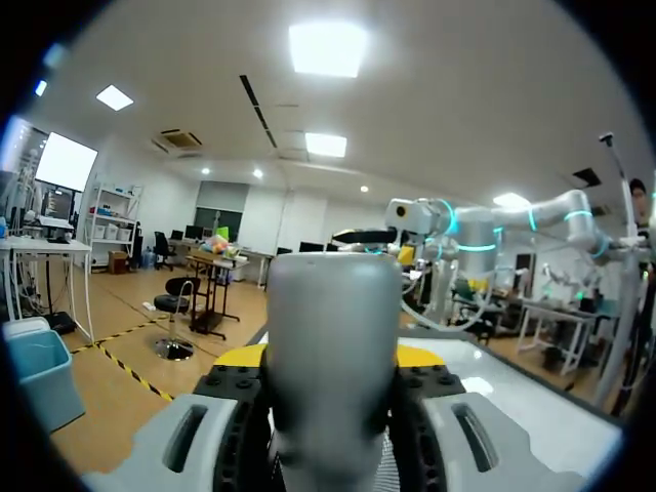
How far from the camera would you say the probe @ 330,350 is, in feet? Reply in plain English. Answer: Approximately 0.2 feet.
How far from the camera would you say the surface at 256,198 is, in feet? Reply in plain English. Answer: Approximately 16.0 feet.
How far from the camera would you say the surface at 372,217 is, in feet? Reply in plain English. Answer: Approximately 16.3 feet.
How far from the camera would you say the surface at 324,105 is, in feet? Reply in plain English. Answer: Approximately 6.7 feet.
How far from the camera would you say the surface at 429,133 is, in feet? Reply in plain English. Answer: Approximately 7.2 feet.
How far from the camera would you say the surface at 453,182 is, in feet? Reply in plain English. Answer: Approximately 10.8 feet.
